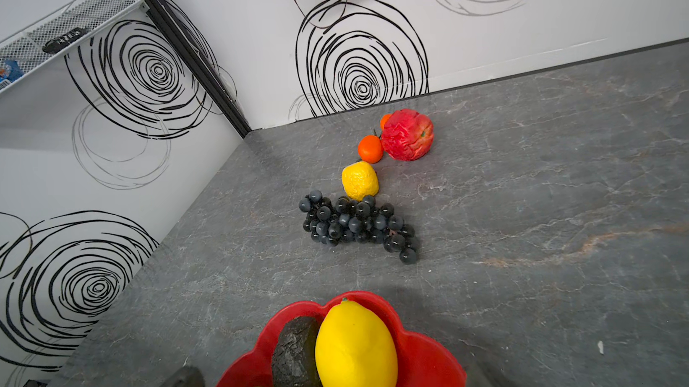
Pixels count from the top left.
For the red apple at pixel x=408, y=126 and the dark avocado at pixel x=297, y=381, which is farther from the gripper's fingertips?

the red apple

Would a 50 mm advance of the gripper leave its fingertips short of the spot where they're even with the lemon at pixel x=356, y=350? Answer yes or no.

yes

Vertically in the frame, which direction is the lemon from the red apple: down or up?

down

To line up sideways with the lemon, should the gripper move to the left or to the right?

right

